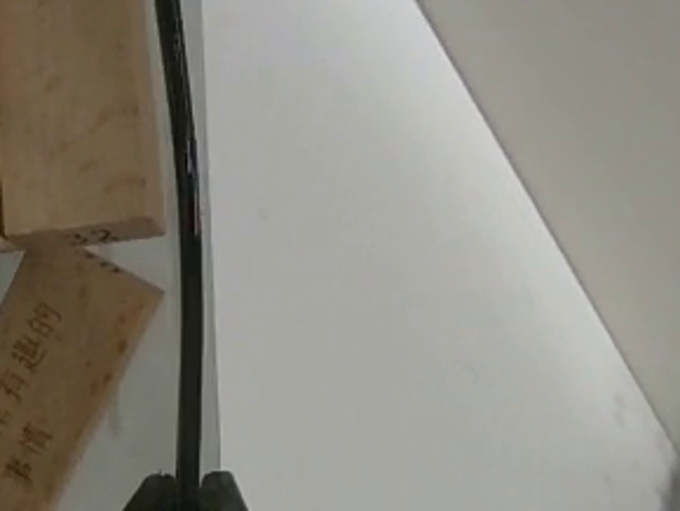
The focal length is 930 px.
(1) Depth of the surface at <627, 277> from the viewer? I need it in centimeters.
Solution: 47.2 centimeters.
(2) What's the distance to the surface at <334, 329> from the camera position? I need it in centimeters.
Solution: 31.1 centimeters.
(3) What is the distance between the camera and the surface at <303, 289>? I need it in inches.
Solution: 11.7 inches.
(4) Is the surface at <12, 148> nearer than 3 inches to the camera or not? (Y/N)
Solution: N.
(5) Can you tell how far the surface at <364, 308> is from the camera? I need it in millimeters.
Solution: 326 millimeters.
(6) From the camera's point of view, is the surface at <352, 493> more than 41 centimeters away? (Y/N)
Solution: N.
